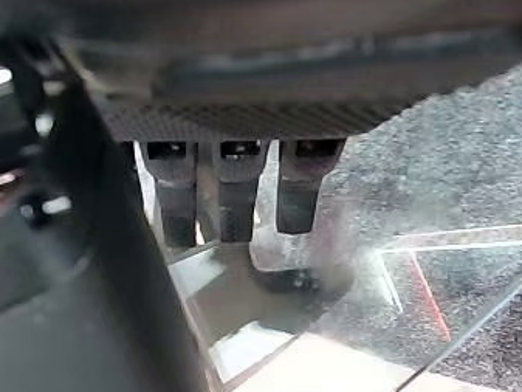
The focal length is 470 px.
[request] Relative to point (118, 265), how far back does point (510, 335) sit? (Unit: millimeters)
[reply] In this image, point (510, 335) is behind point (118, 265) by roughly 591 millimetres.
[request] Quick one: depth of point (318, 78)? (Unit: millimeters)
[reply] The distance between the lens and point (318, 78) is 65 millimetres.
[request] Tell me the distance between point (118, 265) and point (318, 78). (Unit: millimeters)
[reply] The vector from point (118, 265) to point (318, 78) has a length of 37 millimetres.
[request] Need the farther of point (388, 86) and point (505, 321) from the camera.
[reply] Of the two, point (388, 86) and point (505, 321), the farther is point (505, 321).
